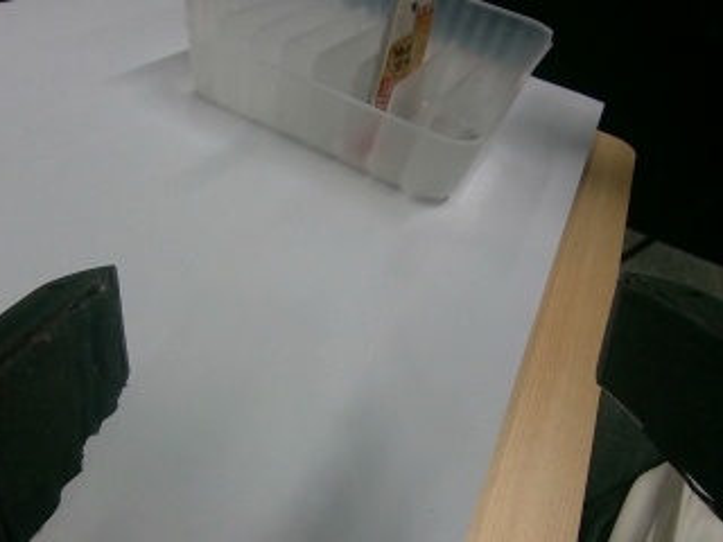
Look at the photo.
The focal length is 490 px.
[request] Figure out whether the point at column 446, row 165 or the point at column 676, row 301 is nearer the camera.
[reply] point at column 676, row 301
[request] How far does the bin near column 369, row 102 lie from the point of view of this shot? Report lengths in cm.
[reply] 31.4
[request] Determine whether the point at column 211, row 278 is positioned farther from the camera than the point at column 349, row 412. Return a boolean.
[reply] True
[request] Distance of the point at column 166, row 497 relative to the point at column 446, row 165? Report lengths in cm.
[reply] 23.4
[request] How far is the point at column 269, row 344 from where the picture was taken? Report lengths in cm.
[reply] 22.2
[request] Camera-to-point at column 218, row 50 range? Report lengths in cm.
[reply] 32.4
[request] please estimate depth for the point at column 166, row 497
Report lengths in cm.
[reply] 16.6
